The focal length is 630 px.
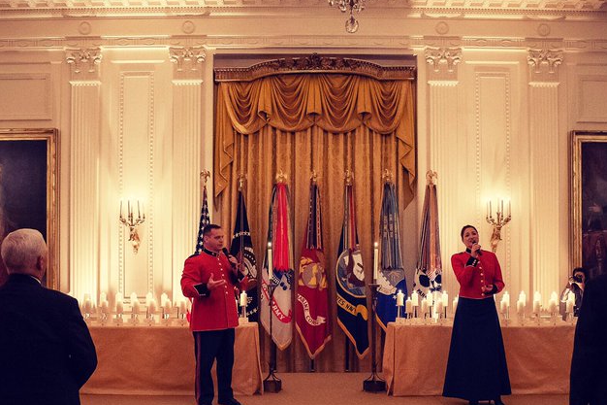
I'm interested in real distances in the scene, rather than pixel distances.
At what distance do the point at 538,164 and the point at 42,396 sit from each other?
7.21 meters

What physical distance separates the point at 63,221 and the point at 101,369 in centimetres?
232

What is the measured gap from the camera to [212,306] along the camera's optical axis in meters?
5.73

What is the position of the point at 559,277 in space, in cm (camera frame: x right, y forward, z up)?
(328, 802, -97)

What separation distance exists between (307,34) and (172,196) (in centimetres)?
269

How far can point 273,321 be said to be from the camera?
744cm

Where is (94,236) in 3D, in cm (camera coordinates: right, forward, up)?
(-269, 808, -45)

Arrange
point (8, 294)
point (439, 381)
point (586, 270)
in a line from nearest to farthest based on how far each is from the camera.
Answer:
1. point (8, 294)
2. point (439, 381)
3. point (586, 270)

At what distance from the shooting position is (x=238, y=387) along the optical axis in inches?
256

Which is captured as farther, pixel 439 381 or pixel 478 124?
pixel 478 124

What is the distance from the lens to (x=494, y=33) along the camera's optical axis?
846 cm

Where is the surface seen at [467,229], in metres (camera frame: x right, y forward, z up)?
(1.58, 6.05, -0.27)

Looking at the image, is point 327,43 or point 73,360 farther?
point 327,43

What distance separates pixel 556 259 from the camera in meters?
8.06

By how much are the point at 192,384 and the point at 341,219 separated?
3.07m

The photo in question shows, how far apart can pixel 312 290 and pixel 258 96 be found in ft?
8.71

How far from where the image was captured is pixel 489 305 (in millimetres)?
6097

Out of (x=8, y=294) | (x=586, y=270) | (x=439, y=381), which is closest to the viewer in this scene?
(x=8, y=294)

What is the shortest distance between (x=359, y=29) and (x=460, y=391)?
474 centimetres

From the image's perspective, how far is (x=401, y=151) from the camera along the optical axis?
8371mm

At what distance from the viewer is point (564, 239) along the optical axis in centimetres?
810

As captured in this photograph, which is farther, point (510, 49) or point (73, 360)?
point (510, 49)

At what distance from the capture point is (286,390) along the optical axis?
6737 millimetres
